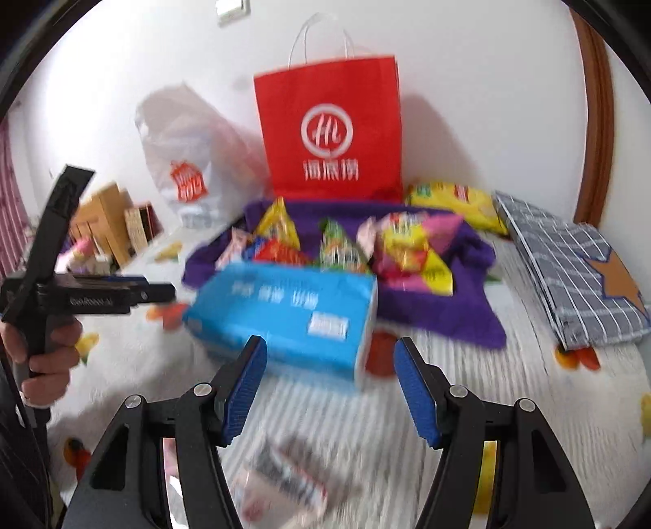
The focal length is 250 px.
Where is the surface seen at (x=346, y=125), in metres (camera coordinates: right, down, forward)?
(0.023, -0.224, 0.322)

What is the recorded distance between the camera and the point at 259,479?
0.127m

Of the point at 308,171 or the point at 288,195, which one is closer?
the point at 308,171

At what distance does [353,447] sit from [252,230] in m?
0.350

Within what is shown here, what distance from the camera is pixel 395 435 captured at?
0.496 feet

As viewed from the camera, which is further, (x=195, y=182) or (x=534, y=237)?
(x=195, y=182)

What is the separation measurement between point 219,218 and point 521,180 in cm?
63.1

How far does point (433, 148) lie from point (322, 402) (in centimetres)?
46.7

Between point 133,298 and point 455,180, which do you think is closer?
point 133,298

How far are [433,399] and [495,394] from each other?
0.149m

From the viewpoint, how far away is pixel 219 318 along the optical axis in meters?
0.182

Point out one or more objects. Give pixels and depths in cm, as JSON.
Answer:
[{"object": "blue tissue pack", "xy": [285, 313], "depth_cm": 17.8}, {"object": "blurred packet", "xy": [281, 484], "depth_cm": 12.4}, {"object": "yellow chip bag", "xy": [456, 204], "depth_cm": 36.4}]

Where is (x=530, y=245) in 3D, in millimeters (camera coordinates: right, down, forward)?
(259, -41, 246)

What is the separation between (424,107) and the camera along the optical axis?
1.208 feet

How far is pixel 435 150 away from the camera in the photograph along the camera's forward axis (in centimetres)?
41.2

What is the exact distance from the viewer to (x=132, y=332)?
0.809ft

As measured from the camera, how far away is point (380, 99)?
280 mm

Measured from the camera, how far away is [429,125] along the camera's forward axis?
38.7 cm
